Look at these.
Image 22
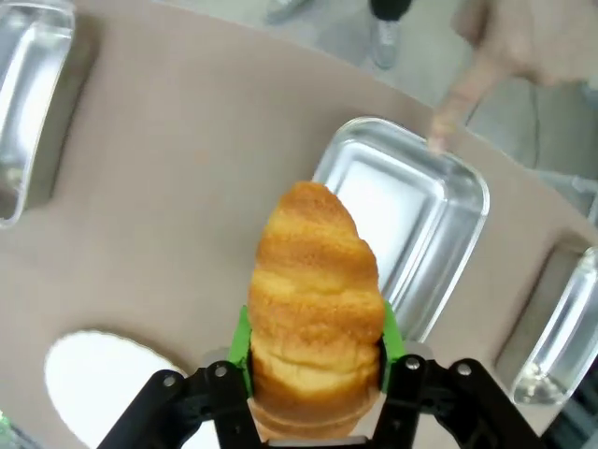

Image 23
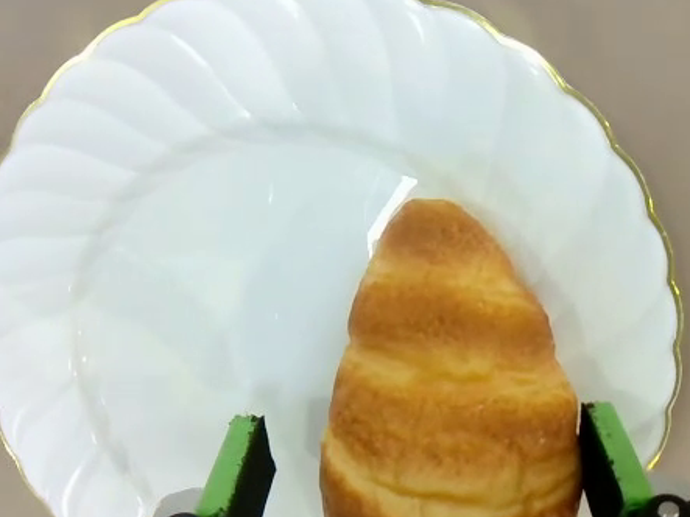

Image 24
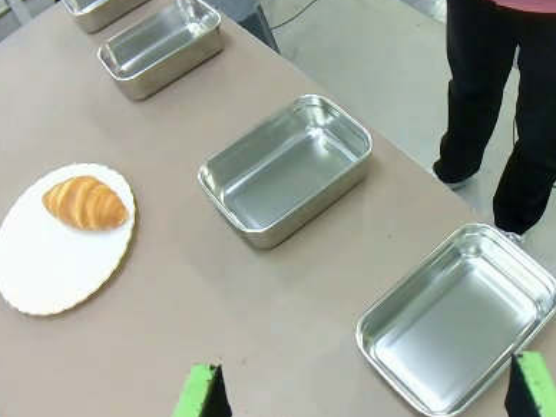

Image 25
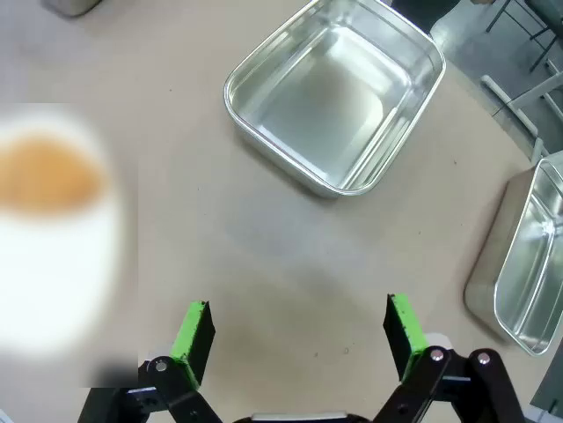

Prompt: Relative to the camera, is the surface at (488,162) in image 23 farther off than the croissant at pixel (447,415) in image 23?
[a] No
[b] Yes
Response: b

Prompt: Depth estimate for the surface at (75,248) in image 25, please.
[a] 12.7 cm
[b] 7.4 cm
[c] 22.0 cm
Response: c

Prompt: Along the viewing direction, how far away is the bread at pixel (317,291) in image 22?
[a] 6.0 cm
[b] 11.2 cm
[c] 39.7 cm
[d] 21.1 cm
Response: b

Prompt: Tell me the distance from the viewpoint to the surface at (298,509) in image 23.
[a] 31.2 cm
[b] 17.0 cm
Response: b

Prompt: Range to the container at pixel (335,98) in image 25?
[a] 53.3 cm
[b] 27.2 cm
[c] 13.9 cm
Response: b

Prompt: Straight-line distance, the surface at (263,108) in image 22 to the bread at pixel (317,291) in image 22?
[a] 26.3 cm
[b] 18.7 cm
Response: b

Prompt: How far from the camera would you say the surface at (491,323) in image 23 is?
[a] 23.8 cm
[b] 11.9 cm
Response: b

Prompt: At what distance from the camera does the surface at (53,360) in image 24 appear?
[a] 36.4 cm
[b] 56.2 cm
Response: b

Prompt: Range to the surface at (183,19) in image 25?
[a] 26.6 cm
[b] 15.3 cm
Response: a

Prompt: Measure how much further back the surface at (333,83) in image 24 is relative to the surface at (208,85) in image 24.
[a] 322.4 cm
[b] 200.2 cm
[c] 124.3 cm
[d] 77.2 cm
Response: c

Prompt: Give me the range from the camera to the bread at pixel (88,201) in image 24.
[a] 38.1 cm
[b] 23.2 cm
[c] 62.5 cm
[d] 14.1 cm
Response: c

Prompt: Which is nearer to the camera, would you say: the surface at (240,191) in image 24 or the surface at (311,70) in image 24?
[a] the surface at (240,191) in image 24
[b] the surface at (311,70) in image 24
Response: a

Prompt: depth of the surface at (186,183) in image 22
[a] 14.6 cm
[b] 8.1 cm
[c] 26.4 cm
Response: c

